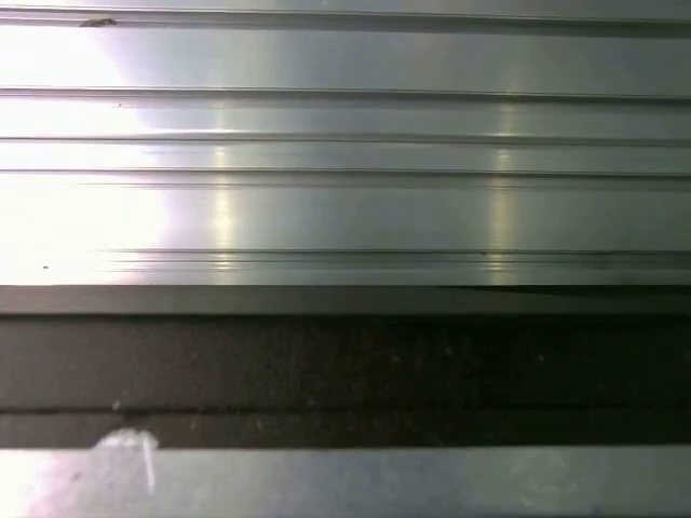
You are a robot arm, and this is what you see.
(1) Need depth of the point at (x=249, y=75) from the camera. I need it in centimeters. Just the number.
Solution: 21.7
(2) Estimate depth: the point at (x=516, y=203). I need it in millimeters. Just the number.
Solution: 238
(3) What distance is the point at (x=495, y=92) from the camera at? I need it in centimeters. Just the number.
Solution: 22.2
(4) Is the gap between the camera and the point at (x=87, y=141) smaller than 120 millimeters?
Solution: no
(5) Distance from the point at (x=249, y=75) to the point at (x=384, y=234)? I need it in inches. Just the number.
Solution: 4.3
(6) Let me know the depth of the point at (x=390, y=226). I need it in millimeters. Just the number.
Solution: 239
